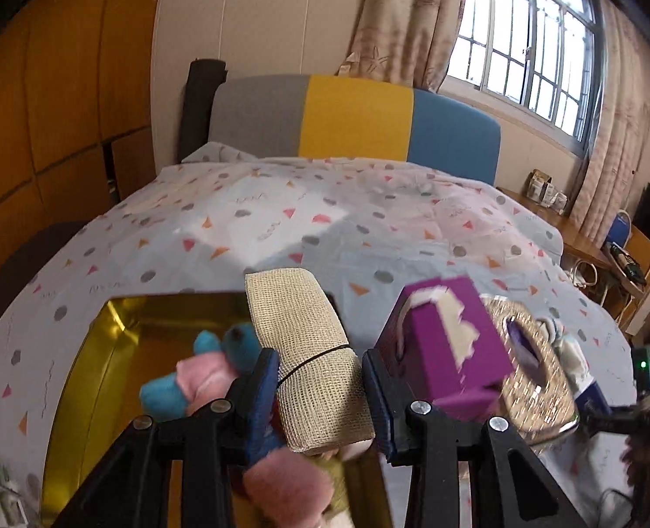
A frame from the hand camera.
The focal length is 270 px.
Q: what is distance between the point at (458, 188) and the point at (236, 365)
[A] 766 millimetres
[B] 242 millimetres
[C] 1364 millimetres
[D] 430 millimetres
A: [A] 766 millimetres
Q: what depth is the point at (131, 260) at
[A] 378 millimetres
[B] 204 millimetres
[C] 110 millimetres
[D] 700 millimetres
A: [A] 378 millimetres
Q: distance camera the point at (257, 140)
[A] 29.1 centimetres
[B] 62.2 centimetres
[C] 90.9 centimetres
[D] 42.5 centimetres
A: [C] 90.9 centimetres
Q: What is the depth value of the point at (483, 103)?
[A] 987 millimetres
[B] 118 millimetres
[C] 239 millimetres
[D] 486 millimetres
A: [A] 987 millimetres
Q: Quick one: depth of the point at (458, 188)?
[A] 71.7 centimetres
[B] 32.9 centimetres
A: [A] 71.7 centimetres
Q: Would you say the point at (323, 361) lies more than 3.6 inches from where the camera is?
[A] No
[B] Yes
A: [B] Yes
